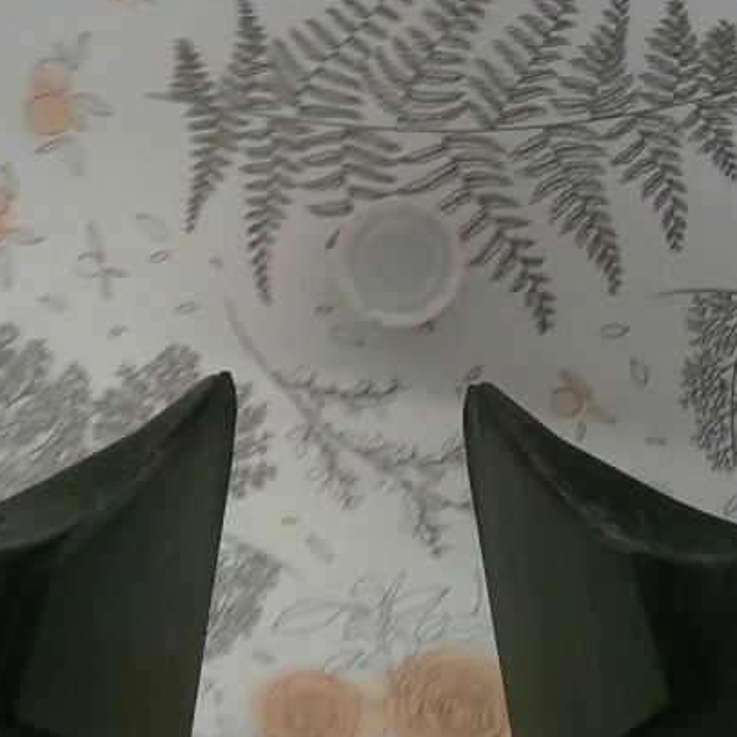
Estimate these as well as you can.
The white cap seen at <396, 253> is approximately 3.2 cm in width.
